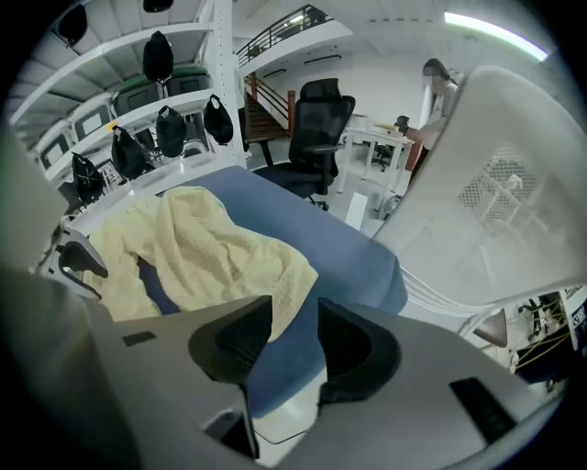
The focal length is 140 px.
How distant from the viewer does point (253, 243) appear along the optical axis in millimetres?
175

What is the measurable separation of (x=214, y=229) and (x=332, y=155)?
96.6 centimetres

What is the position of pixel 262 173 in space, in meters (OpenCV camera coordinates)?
(-0.246, -0.434, 0.991)

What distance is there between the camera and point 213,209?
205 millimetres

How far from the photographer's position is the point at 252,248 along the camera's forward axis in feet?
0.560

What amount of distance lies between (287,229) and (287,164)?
42.10 inches

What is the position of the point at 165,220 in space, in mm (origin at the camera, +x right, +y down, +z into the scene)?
(-166, -12, 139)

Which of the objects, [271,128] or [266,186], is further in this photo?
[271,128]

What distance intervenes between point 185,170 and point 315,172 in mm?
884

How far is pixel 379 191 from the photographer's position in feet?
5.931

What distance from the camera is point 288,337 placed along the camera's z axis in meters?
0.120

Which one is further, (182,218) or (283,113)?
(283,113)

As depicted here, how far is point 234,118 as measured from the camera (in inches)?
38.36

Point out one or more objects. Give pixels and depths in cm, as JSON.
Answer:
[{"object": "pants", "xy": [210, 247], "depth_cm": 15.5}]

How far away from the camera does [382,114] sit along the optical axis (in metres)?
2.341

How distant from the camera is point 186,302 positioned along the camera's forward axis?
11.5cm

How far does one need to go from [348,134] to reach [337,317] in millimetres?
1646
